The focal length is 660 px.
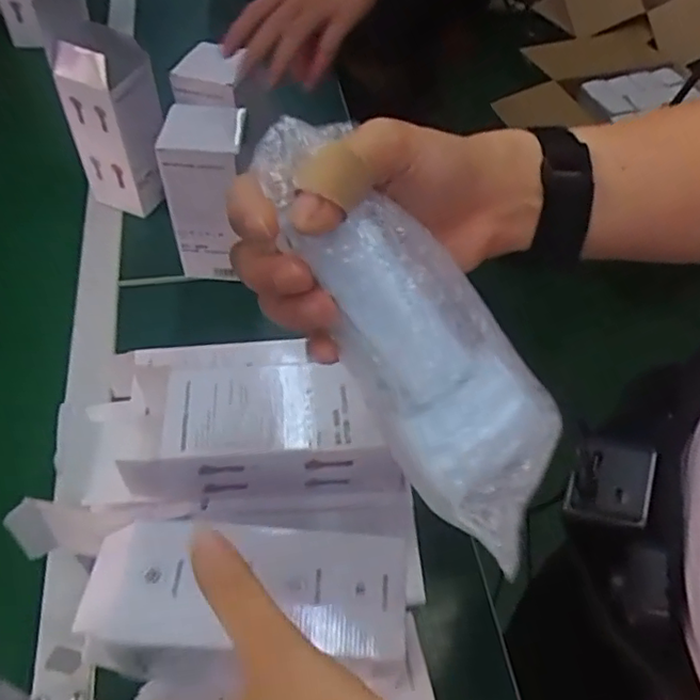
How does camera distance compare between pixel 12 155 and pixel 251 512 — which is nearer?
pixel 251 512

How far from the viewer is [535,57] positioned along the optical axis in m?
1.733

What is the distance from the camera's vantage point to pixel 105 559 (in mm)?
378

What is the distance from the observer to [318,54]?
1.886 feet

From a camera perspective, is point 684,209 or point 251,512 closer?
point 684,209

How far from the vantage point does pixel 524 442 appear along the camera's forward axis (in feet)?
0.911

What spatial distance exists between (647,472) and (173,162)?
457 mm

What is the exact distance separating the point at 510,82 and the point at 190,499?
5.590ft

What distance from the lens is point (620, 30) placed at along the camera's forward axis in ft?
6.021

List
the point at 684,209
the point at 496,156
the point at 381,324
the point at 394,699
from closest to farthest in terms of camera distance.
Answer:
the point at 381,324 < the point at 496,156 < the point at 684,209 < the point at 394,699

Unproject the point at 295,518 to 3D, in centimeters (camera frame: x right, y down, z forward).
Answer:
(-4.0, 12.2, 48.1)

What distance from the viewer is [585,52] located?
1.776 meters

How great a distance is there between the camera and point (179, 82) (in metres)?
0.650

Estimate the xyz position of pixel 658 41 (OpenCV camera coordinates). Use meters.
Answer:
(0.869, -0.869, 1.858)

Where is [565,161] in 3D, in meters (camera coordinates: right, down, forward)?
(0.102, -0.090, 0.315)

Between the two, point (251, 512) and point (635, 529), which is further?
point (251, 512)

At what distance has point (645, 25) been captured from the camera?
187.4 cm

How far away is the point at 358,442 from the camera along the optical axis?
439mm

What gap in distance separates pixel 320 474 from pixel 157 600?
5.44 inches

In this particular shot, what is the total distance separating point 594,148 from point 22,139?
1.042 meters

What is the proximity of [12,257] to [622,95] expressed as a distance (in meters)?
1.572

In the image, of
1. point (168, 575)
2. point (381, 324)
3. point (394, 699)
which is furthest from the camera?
point (394, 699)

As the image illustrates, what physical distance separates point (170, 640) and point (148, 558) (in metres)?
0.048
